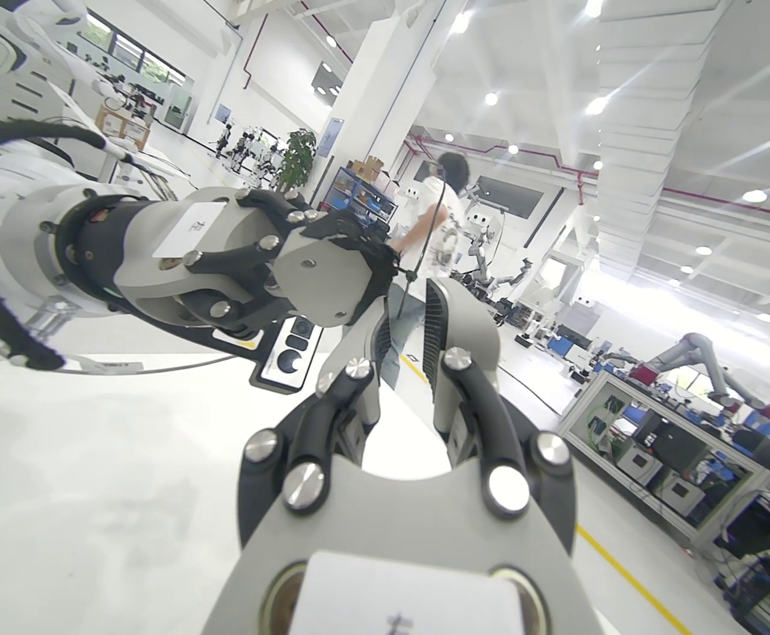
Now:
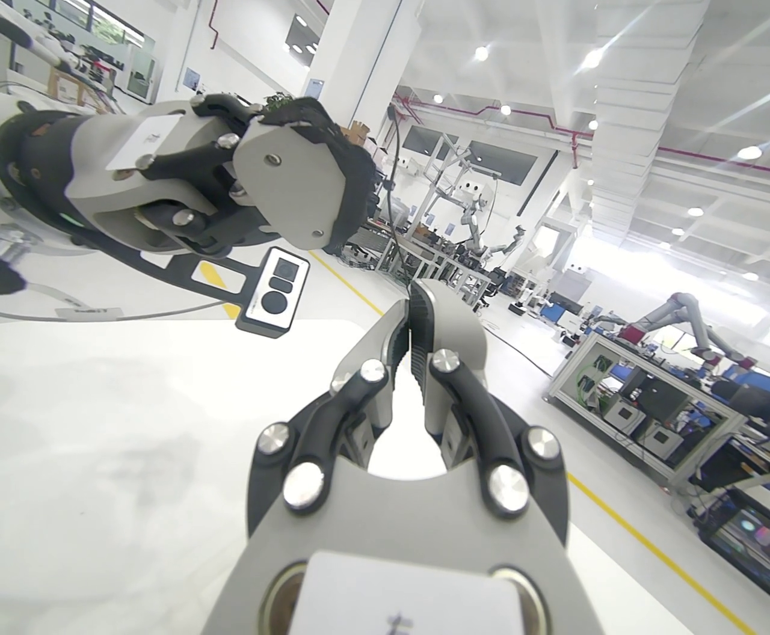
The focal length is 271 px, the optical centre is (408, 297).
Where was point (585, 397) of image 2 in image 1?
[596, 440]
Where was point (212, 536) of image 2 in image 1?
[203, 602]
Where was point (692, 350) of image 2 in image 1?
[708, 394]
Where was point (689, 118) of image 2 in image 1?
[692, 162]
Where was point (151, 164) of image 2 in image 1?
[197, 260]
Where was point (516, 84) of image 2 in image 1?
[523, 126]
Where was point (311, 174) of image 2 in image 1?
[340, 272]
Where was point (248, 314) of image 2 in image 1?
[263, 374]
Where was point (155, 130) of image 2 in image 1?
[200, 217]
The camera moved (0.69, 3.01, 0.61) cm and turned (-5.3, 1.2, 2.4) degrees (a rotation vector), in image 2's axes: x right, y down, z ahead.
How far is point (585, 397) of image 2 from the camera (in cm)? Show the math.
Match in image 1: (596, 440)
Lens distortion: small
Corrected for the turn = (596, 440) rotated by (5.3, -1.2, -2.4) degrees = (585, 400)
Shift in y = 400 − 397 = 3 px, too small to triangulate
Estimated depth ≈ 285.5 cm
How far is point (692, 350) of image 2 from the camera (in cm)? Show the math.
Match in image 1: (708, 394)
Lens distortion: small
Corrected for the turn = (708, 394) rotated by (5.3, -1.2, -2.4) degrees = (691, 353)
Shift in y = 353 − 350 = 3 px, too small to triangulate
Estimated depth ≈ 269.5 cm
